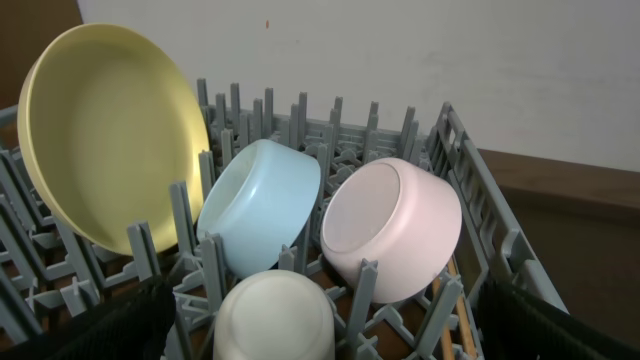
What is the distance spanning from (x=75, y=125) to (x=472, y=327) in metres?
0.337

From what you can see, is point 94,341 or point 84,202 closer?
point 94,341

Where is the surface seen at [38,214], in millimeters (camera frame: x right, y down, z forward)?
(-275, 33, 311)

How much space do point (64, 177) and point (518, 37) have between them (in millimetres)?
591

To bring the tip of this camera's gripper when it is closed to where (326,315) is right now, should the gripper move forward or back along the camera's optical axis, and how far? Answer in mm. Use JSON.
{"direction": "forward", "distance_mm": 64}

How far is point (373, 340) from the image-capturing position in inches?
6.32

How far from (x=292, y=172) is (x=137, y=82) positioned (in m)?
0.171

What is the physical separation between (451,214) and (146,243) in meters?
0.213

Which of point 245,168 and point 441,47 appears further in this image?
point 441,47

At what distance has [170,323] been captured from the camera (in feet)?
0.328

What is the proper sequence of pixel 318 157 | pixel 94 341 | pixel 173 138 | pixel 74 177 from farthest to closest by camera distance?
pixel 318 157 > pixel 173 138 > pixel 74 177 > pixel 94 341

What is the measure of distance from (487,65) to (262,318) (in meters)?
0.532

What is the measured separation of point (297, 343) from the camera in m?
0.147

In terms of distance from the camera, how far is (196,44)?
57.1 cm

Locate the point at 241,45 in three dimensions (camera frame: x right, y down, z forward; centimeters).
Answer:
(-14.0, -23.3, 56.0)

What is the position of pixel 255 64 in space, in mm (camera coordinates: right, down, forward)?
(-118, -204, 571)

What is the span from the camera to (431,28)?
0.505 m

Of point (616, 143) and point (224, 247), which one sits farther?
point (616, 143)

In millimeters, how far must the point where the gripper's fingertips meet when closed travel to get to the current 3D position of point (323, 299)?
75

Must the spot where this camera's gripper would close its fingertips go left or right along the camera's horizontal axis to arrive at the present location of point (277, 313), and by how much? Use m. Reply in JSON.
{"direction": "left", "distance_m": 0.021}

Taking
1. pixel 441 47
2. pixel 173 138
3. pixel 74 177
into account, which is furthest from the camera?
pixel 441 47

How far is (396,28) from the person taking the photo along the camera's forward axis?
20.14 inches

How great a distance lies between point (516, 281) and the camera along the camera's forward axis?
218 mm

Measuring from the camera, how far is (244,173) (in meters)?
0.248

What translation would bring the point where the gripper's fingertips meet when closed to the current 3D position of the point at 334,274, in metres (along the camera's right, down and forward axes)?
(0.012, 0.055, 0.211)

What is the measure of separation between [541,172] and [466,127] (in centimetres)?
14.0

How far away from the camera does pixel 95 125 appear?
0.814 ft
